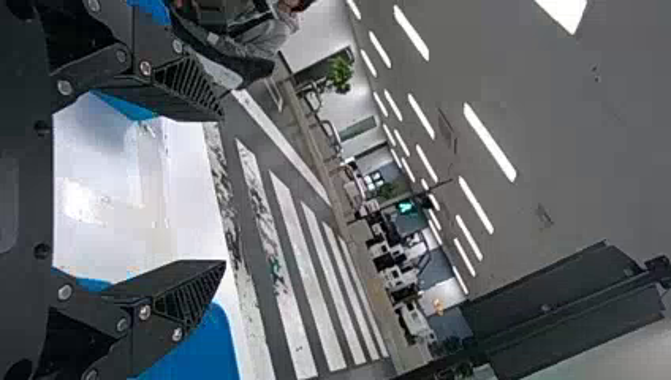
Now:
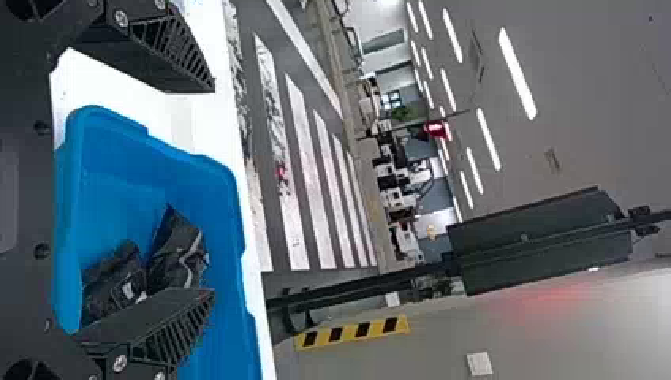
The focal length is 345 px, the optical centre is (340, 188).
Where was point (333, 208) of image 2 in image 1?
[333, 299]
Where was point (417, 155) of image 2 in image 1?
[408, 230]
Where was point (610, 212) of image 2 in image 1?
[626, 268]
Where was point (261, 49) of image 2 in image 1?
[244, 152]
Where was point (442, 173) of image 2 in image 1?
[436, 243]
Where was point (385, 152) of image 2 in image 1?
[377, 232]
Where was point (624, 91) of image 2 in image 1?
[593, 144]
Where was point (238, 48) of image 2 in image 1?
[221, 154]
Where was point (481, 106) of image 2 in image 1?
[461, 174]
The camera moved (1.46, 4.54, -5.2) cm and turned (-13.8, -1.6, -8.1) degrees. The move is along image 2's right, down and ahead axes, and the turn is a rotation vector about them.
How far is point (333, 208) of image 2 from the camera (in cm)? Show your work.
Match in image 1: (333, 299)
Lens distortion: small
With the camera's turn undone = (333, 299) rotated by (13.8, 1.6, 8.1) degrees = (334, 211)
Parallax in y = 211 - 208 = 3 px, too small to triangulate
Depth ~ 443.3 cm
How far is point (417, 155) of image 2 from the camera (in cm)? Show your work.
Match in image 1: (408, 230)
Lens distortion: small
With the camera's turn undone = (408, 230) rotated by (13.8, 1.6, 8.1) degrees = (417, 157)
Parallax in y = 157 - 155 = 2 px, too small to triangulate
Depth ~ 930.1 cm
